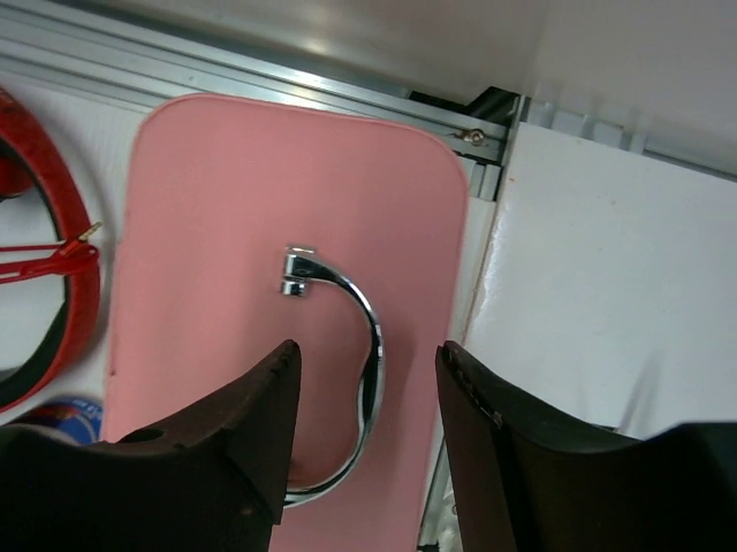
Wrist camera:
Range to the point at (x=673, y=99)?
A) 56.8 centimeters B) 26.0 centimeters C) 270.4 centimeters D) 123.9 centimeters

B)

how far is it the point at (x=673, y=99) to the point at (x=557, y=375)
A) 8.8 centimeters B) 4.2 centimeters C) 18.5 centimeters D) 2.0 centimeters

C)

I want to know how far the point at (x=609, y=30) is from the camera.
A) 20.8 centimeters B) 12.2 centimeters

A)

